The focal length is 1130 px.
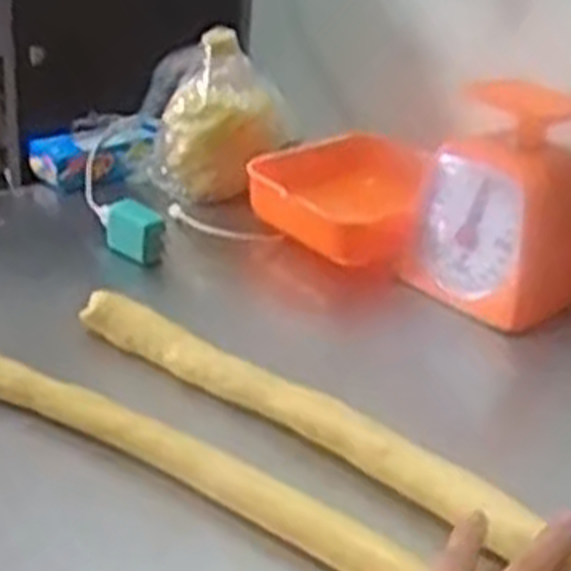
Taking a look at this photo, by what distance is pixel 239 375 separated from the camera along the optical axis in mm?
744

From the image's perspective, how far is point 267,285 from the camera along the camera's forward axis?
0.920 metres

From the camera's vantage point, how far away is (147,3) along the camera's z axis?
1.114 m

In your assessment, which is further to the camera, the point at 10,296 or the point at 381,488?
the point at 10,296

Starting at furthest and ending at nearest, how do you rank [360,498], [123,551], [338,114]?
[338,114], [360,498], [123,551]

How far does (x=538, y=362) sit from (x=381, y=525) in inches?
8.90

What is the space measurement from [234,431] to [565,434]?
0.709ft

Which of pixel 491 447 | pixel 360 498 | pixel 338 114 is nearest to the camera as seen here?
pixel 360 498

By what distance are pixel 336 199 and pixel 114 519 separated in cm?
47.5

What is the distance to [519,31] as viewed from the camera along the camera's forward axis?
91.1 cm

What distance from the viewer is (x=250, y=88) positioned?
3.255 ft

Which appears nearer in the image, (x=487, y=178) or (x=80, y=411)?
(x=80, y=411)

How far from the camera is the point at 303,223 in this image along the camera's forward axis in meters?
0.910

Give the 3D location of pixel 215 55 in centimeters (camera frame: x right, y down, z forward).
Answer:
(-6.1, -19.9, 97.6)

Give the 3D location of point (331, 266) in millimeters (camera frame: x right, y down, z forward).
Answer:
(37, -16, 912)

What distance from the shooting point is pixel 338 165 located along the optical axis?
40.05 inches

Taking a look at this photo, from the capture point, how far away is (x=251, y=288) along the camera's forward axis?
0.936 meters

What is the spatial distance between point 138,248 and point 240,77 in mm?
183

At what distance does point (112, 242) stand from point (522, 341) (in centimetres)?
33.8

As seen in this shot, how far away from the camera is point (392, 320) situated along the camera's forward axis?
873 millimetres

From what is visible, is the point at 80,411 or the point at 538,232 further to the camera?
the point at 538,232

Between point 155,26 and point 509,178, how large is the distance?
462 millimetres

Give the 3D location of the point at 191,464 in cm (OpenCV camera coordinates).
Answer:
(-5.6, 10.7, 67.6)
